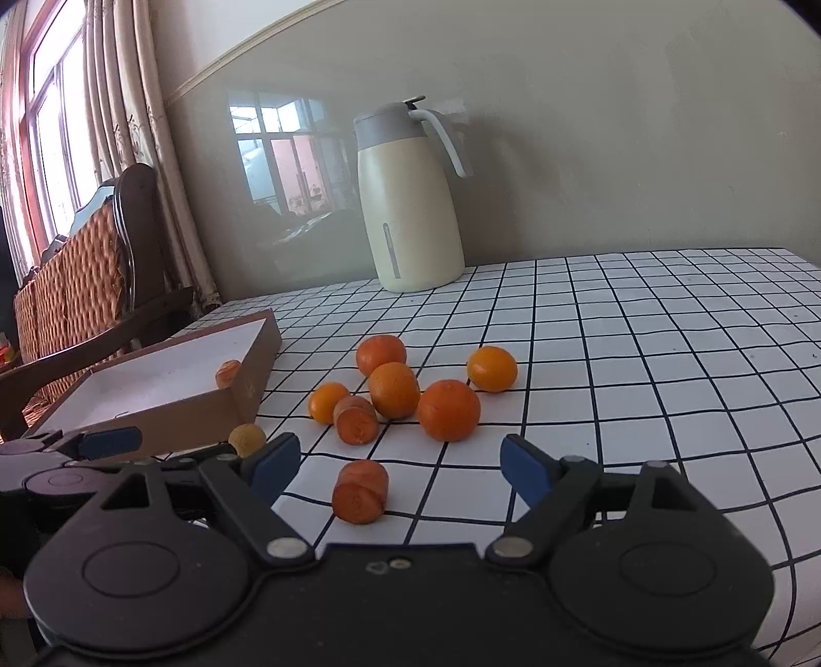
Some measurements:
Q: First claim: the cream thermos jug is closer to the camera than the orange fruit at (449, 411). Second claim: the orange fruit at (449, 411) is closer to the camera than the cream thermos jug. Which should be accepted, the second claim or the first claim?
A: the second claim
Q: After applying np.flipud to the image, which would appear higher, the orange fruit at (449, 411) or the cream thermos jug?
A: the orange fruit
Q: Suppose we store range-from-camera for the cream thermos jug and the orange fruit at (449, 411). Which gets the minimum of the two ranges, the orange fruit at (449, 411) or the cream thermos jug?
A: the orange fruit
Q: Going from the bottom of the image toward the top, which do you get to later: the cream thermos jug or the orange fruit at (449, 411)?
A: the cream thermos jug
